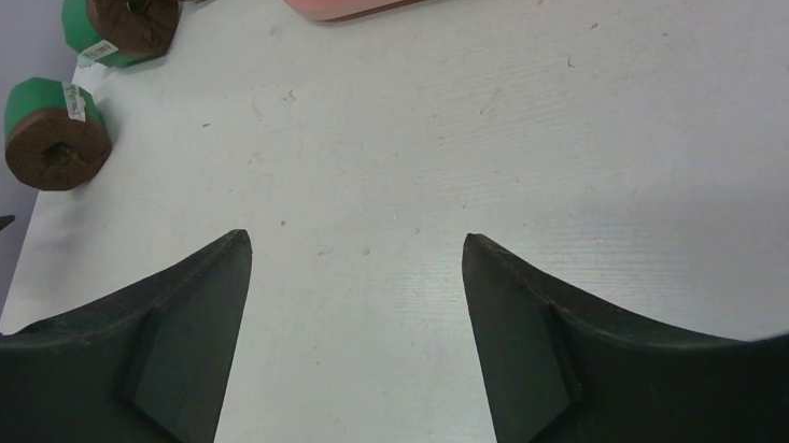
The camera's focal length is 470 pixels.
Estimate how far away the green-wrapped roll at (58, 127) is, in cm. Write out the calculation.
Physical size ≈ 14.3 cm
Edges: (58, 82), (58, 189)
Size in pixels = 189 - 82 = 107 px
Distance = focal length × physical size / size in pixels = 470 × 14.3 / 107 = 62.8 cm
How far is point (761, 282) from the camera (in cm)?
22.0
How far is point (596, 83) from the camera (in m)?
0.29
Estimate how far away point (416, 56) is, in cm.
38.3
